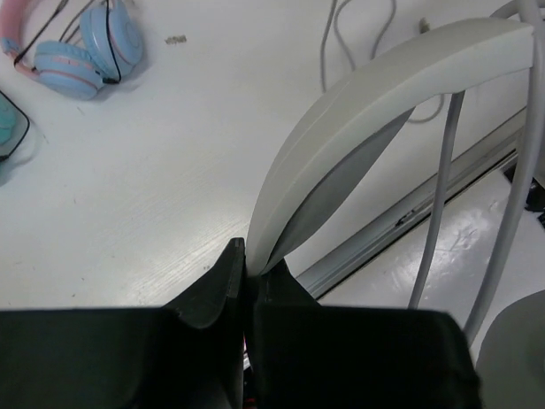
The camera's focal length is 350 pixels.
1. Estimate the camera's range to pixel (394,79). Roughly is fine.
85 mm
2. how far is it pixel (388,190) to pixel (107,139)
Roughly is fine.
411 mm
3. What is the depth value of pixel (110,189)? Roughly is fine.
493 mm
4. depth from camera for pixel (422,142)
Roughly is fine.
502 mm
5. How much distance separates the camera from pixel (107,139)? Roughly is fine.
501 mm
